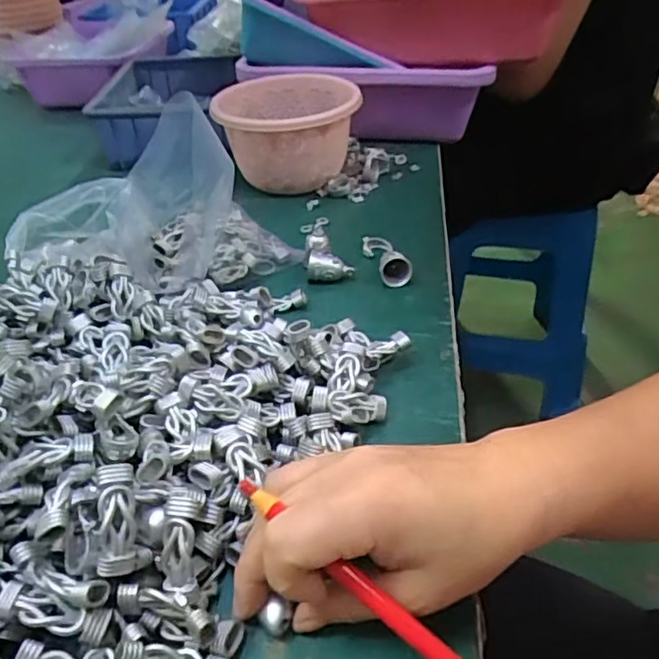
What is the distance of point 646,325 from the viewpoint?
5.296 ft

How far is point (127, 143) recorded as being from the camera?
27.74 inches

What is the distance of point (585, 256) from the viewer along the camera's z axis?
1179 millimetres

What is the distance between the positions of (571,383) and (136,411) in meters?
1.160

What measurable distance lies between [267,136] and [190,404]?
0.330 meters

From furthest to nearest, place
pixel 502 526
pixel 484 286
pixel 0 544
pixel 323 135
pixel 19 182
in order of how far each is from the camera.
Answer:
pixel 484 286 > pixel 19 182 > pixel 323 135 > pixel 0 544 > pixel 502 526

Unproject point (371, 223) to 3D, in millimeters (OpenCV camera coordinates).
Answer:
(40, -99, 571)

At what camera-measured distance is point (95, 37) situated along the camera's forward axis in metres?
1.062

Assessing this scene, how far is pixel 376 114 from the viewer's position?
67.7cm

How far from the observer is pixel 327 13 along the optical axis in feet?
2.055

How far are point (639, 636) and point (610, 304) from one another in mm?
1401

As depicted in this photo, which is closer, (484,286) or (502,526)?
(502,526)

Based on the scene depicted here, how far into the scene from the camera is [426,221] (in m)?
0.573

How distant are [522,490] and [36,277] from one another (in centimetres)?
34.0

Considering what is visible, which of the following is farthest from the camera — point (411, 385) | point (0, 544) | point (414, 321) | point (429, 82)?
point (429, 82)

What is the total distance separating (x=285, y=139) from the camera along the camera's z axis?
572 millimetres

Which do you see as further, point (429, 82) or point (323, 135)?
point (429, 82)

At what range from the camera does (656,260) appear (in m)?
1.655

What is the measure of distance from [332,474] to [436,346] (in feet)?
0.631

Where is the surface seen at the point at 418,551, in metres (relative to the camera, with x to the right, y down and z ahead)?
(0.034, 0.084, 0.230)

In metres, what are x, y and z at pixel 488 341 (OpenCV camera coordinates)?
(0.335, 0.026, 1.282)

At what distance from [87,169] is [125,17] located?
0.439m

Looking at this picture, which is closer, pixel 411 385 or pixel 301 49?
pixel 411 385
